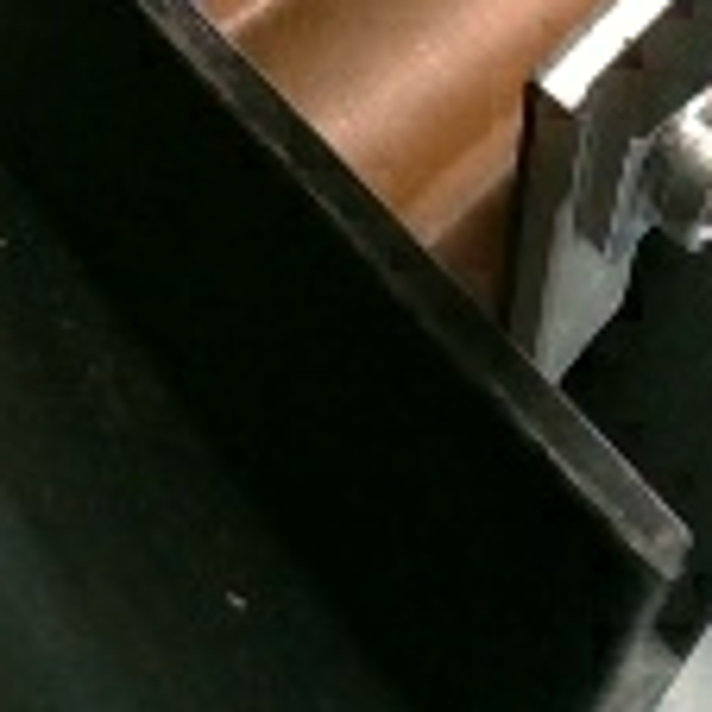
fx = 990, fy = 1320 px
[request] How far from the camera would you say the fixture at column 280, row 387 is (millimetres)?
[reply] 112 millimetres
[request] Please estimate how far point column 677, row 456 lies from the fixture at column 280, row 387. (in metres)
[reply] 0.089 metres
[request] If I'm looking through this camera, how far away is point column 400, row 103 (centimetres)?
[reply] 12.7 centimetres
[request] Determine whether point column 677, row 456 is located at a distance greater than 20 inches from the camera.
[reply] nope
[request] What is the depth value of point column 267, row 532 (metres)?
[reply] 0.126 metres
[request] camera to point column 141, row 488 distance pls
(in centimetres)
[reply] 11.5 centimetres
